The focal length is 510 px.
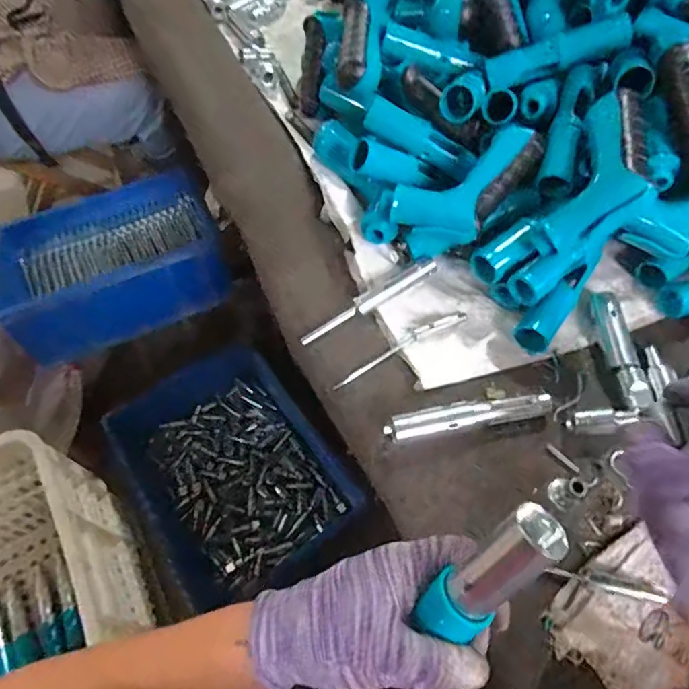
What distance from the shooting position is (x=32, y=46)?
89.7 cm

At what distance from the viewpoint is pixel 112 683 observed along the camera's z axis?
0.29 metres

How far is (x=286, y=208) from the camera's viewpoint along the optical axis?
0.50 meters

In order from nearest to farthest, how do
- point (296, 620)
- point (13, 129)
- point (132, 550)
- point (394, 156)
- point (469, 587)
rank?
point (469, 587)
point (296, 620)
point (394, 156)
point (132, 550)
point (13, 129)

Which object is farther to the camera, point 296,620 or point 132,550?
point 132,550

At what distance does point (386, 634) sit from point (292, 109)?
53.7 centimetres

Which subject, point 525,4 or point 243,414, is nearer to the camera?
point 525,4

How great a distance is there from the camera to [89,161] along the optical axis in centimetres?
128.4

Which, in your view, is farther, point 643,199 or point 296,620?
point 643,199

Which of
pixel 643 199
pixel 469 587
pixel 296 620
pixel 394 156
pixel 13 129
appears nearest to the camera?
pixel 469 587

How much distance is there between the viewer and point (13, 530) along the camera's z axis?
0.88 meters

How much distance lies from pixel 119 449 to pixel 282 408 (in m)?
0.30

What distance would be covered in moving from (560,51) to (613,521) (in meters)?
0.40

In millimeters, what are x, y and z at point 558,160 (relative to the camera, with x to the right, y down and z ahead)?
(178, -153, 422)

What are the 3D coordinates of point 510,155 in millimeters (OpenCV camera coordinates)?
(136, -156, 418)

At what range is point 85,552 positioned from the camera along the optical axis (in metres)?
0.63

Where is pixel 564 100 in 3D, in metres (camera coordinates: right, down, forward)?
(0.193, -0.214, 0.447)

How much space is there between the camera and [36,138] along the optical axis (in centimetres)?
100.0

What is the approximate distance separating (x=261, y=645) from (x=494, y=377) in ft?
0.87

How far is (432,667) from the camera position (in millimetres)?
228

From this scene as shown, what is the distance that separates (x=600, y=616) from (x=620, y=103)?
14.68 inches

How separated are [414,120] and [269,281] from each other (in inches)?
7.86

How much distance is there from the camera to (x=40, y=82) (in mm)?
917
